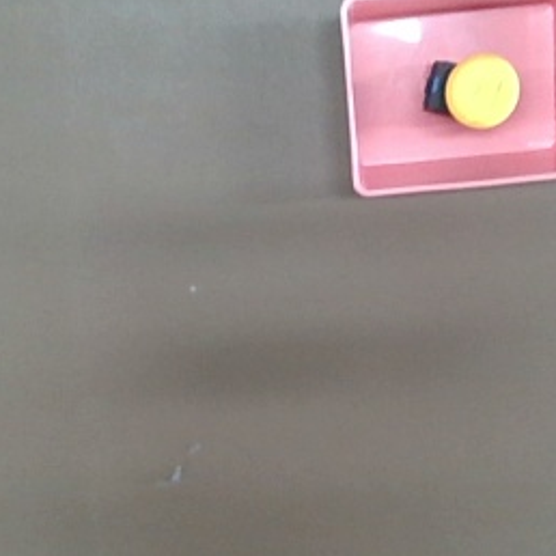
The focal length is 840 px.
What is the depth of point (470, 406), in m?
0.572
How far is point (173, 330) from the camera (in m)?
0.564
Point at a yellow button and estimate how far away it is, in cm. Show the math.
Location: (481, 85)
Endpoints: (482, 54), (482, 128)
Apparent span = 128 - 54 = 74 px
Physical span ≈ 3.8 cm
Depth = focal length × physical span / apparent span = 840 × 3.8 / 74 = 43.1 cm
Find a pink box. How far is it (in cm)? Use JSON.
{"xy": [535, 20], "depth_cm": 50.9}
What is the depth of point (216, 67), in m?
0.522
